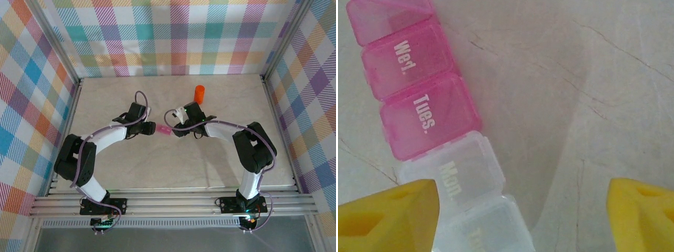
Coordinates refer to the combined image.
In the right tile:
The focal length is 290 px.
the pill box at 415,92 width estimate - 1.6 inches
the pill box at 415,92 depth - 5.1 inches
